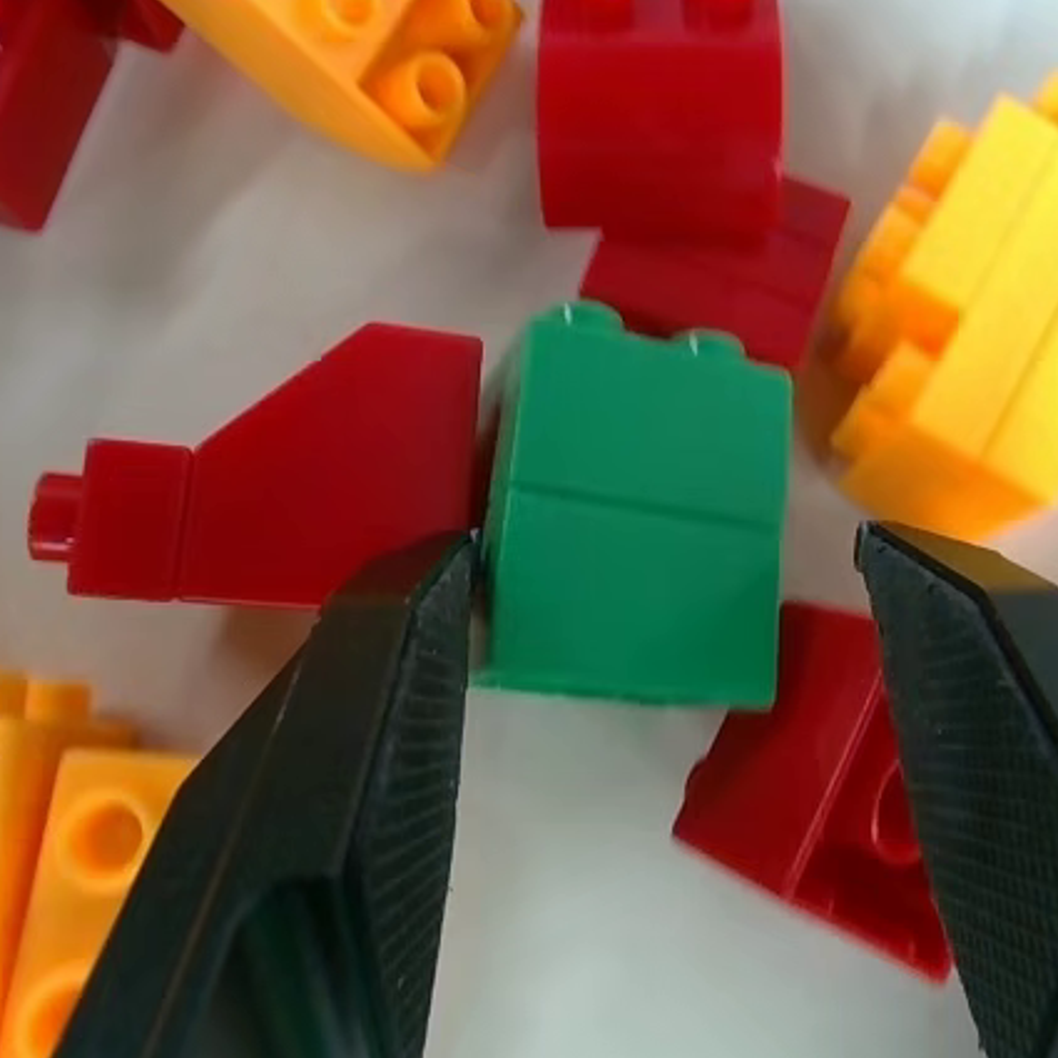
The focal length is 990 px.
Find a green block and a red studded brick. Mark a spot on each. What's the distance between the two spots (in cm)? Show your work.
Green block: pixel (633, 536), depth ≈ 10.2 cm
Red studded brick: pixel (660, 48), depth ≈ 11.0 cm
Offset in the image plane ≈ 5.4 cm
Depth offset = 11.0 − 10.2 = 0.8 cm
Straight-line distance = √(offset in the image plane² + depth offset²) = √(5.4² + 0.8²) = 5.5 cm
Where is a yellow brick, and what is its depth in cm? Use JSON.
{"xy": [1026, 297], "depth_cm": 10.6}
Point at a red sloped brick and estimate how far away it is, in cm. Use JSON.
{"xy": [267, 496], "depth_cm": 10.0}
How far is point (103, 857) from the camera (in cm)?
8.8
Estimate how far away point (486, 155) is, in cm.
13.3
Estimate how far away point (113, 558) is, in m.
0.095
